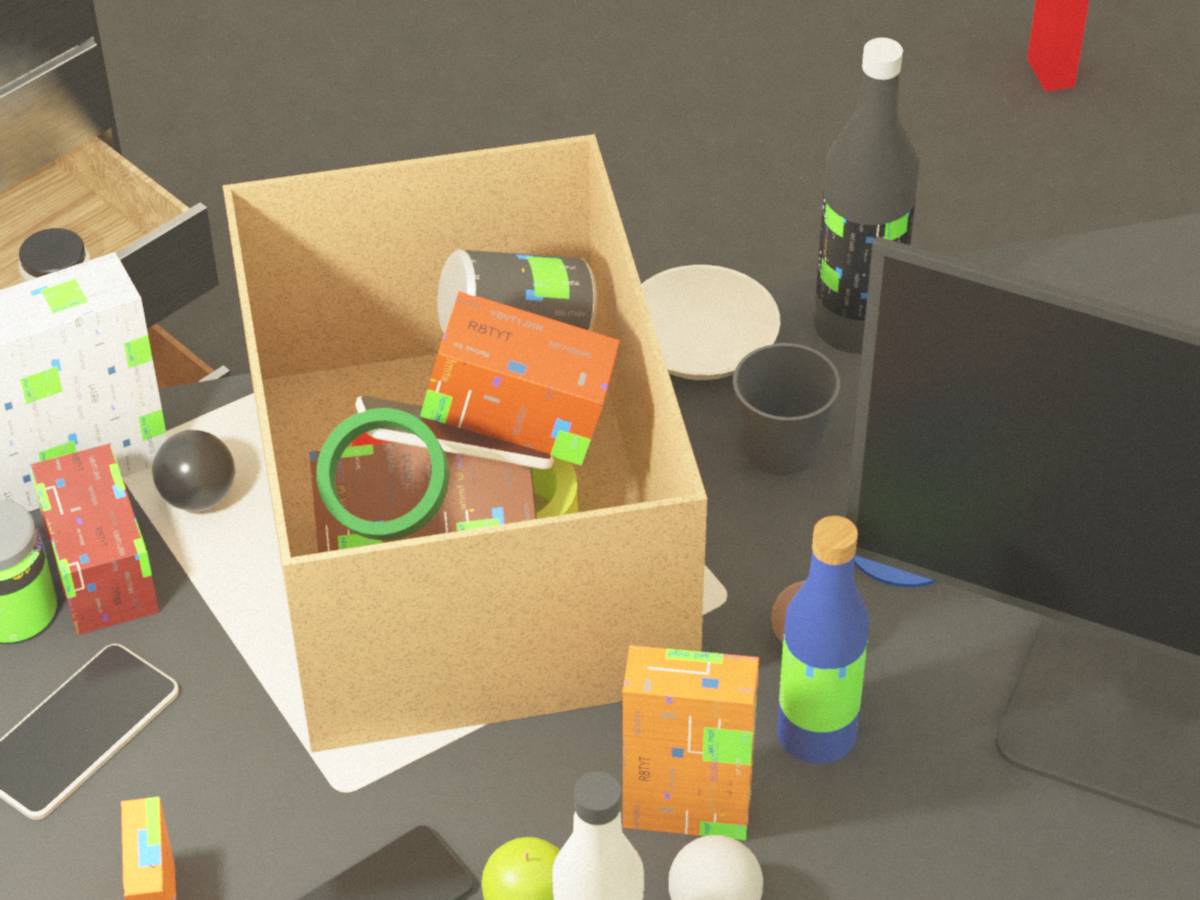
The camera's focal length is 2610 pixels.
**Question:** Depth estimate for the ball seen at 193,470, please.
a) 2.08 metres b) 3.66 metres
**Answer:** a)

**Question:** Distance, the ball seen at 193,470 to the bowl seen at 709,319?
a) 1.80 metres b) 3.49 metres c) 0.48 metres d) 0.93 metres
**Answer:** c)

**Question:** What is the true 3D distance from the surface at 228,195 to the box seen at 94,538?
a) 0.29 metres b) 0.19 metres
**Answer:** a)

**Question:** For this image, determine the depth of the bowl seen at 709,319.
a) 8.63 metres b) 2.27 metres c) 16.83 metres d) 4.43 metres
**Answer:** b)

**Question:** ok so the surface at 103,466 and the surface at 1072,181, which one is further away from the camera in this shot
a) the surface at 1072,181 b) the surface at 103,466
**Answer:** a)

